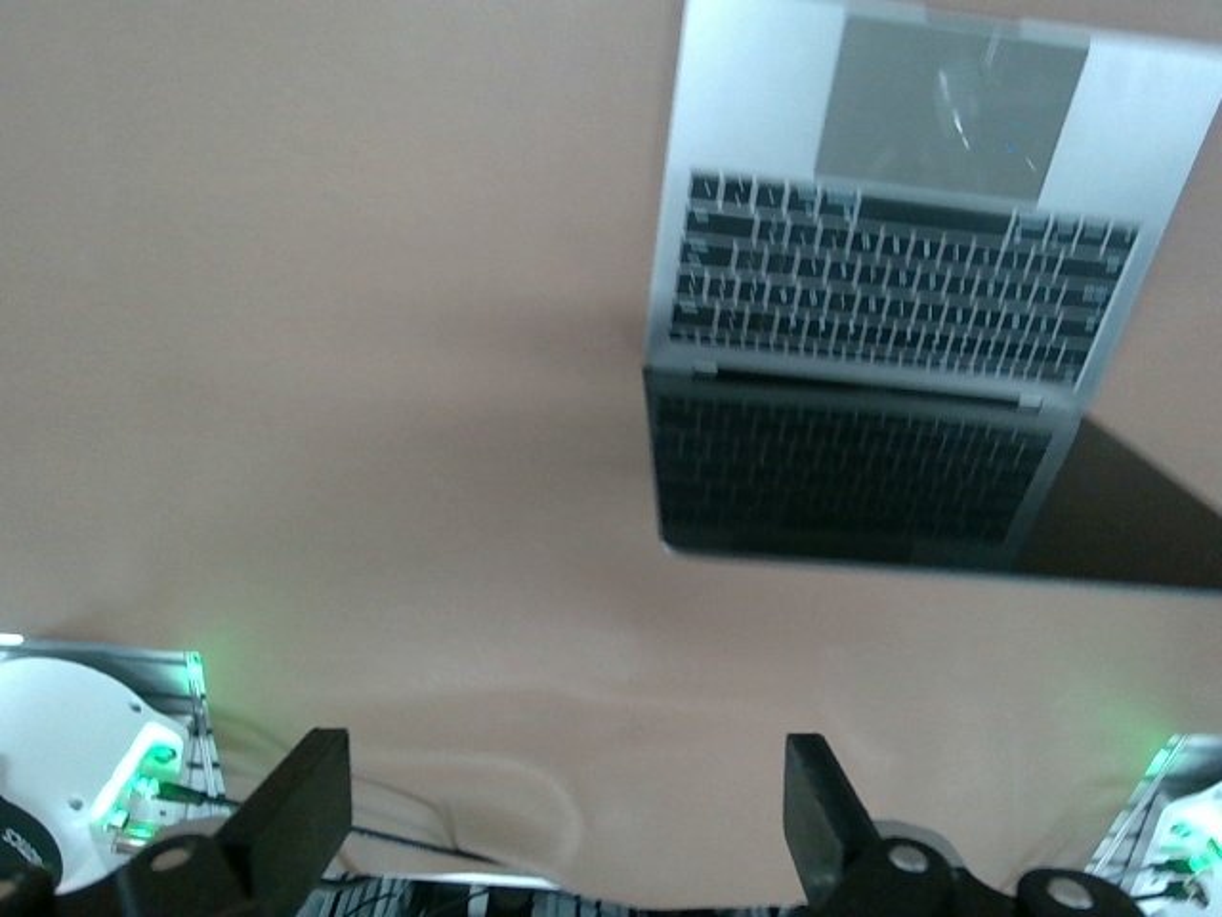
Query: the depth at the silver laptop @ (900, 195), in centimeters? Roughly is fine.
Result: Looks like 43 cm.
